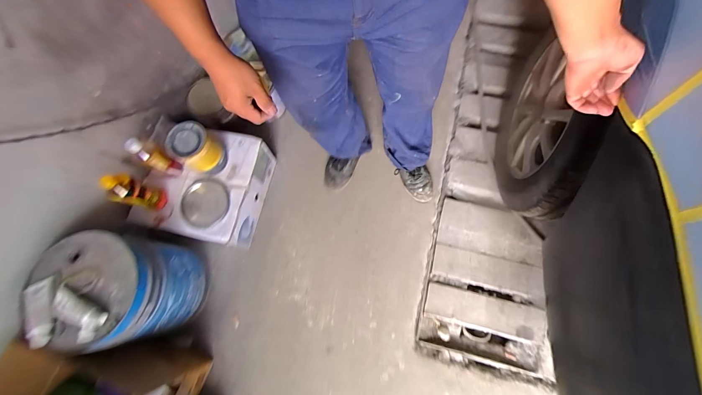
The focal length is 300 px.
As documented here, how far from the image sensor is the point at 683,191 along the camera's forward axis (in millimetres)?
355

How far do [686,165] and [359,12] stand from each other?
18.35 inches

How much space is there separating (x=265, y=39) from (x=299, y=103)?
0.181 metres

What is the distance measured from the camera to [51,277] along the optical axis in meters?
0.688

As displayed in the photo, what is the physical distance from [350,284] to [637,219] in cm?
76.2

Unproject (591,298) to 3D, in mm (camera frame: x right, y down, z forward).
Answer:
(380, 160, 472)

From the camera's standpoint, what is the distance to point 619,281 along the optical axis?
0.424 meters

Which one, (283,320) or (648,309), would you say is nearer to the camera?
(648,309)

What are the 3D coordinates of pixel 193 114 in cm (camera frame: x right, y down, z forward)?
(-56.3, -29.7, 106.5)

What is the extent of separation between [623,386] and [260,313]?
35.13 inches

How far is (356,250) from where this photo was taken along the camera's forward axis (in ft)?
3.393

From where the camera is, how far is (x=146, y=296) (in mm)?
707

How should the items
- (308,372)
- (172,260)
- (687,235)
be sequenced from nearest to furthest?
(687,235)
(172,260)
(308,372)

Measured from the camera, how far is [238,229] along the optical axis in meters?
0.934

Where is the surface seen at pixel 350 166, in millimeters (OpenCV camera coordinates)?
(-2, -109, 1056)

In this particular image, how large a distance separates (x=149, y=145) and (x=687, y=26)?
121.1 cm

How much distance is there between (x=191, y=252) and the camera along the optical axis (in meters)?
0.943

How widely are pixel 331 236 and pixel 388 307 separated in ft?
1.000

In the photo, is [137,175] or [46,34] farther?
[137,175]

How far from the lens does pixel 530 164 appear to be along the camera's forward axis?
847 millimetres

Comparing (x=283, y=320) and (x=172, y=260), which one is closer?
(x=172, y=260)

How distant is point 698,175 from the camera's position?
0.340 meters

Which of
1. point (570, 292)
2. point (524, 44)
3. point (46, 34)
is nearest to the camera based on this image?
point (570, 292)
